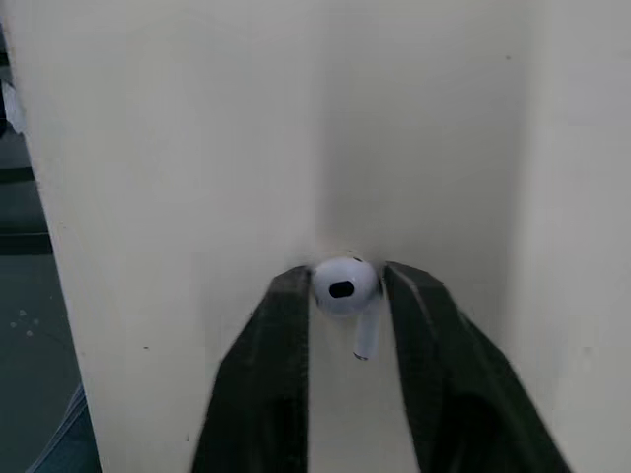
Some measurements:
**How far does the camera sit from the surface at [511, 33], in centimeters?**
9.5 centimeters

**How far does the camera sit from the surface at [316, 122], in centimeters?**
10.2 centimeters

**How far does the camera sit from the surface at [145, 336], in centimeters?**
12.0 centimeters

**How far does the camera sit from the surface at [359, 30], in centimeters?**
9.5 centimeters

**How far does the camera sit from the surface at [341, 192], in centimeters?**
10.7 centimeters

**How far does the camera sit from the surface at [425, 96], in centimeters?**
10.0 centimeters

